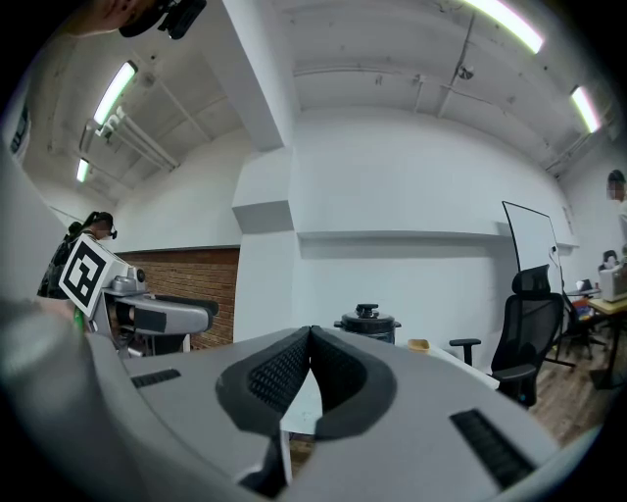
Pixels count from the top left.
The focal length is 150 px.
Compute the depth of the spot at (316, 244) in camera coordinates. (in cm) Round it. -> approximately 108 cm
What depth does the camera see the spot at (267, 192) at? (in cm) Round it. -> approximately 86 cm
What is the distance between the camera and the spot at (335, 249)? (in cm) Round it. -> approximately 105 cm
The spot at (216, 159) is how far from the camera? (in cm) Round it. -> approximately 138 cm
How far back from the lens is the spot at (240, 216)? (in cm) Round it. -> approximately 91 cm
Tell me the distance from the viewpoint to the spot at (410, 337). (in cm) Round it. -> approximately 84 cm
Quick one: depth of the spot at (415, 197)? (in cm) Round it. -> approximately 89 cm
